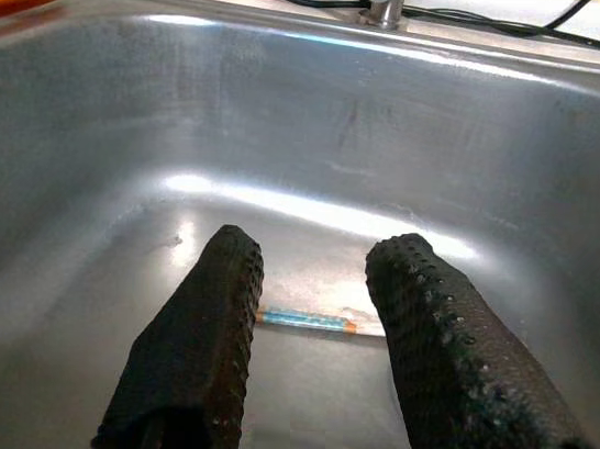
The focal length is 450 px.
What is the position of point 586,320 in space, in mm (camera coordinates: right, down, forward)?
(212, 71, 328)

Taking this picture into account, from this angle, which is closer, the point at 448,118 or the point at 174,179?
the point at 448,118

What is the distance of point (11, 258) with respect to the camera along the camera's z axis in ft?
0.981

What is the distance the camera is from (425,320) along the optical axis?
74 mm

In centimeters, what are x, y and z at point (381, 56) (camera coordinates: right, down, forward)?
(6.5, -13.4, 34.7)

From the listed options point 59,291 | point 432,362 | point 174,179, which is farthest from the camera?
point 174,179

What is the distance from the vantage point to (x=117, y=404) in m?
0.060

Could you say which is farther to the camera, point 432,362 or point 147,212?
point 147,212

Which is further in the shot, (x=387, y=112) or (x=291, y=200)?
(x=291, y=200)

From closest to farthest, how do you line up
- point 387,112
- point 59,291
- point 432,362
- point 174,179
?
point 432,362 < point 59,291 < point 387,112 < point 174,179

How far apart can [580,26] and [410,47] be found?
0.172 m

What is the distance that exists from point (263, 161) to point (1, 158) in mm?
209

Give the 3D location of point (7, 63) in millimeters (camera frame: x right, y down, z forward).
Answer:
(-190, -105, 274)

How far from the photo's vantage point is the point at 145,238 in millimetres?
391

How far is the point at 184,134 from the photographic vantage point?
15.60 inches

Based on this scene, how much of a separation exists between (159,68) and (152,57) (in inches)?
0.41

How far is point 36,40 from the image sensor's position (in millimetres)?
291

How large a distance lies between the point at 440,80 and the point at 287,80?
0.407 feet

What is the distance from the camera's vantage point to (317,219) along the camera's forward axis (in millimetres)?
421

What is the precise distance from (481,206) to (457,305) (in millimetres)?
347

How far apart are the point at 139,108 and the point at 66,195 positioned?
94 millimetres

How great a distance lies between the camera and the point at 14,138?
0.940 ft

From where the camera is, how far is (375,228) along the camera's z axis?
41.8 centimetres
